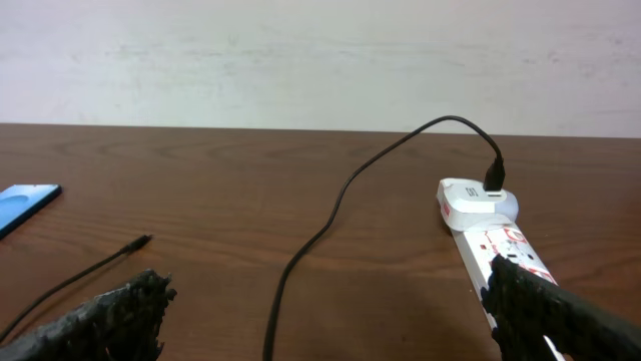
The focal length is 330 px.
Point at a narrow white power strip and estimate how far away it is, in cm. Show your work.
Pixel: (479, 212)
Edges: (459, 249), (515, 224)
Span in pixels = √((515 - 459)² + (249 - 224)²) = 61 px
Actual span ≈ 6.3 cm
Depth = focal length · actual span / span in pixels = 330 · 6.3 / 61 = 34.1 cm
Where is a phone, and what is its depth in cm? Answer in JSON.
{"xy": [25, 199], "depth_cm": 42.4}
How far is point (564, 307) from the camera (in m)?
0.068
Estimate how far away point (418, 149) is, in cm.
54.0
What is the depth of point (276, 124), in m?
0.623
